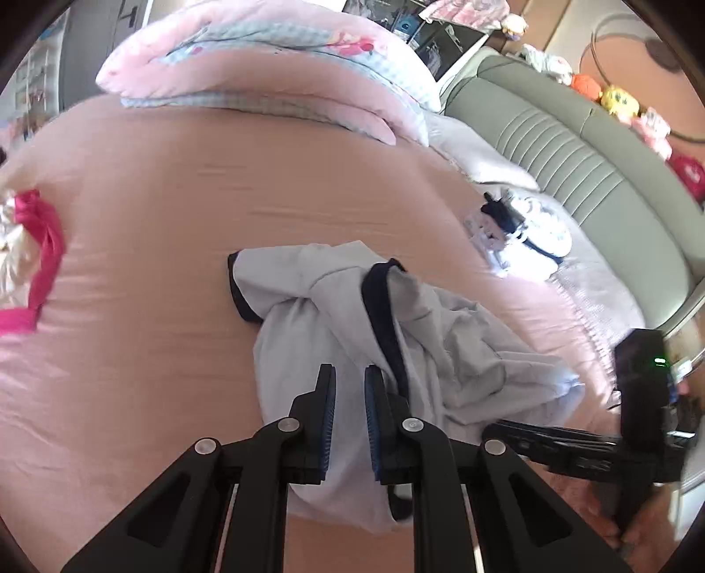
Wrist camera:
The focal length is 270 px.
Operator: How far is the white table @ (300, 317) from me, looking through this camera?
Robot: Can't see any white table.
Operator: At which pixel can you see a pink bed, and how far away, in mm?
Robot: (154, 221), 263 mm
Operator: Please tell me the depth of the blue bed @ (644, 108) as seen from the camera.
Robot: No blue bed visible.
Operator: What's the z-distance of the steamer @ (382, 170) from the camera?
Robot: Not in view.
